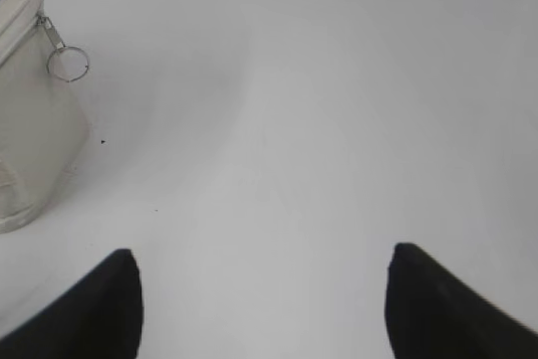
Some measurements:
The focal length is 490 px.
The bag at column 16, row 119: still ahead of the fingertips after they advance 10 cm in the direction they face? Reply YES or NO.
YES.
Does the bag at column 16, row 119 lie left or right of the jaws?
Left.
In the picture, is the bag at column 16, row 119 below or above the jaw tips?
Above.
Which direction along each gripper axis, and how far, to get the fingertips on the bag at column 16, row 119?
15.9 cm left, then 2.2 cm down, then 21.7 cm forward.
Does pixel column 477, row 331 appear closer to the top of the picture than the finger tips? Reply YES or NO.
NO.
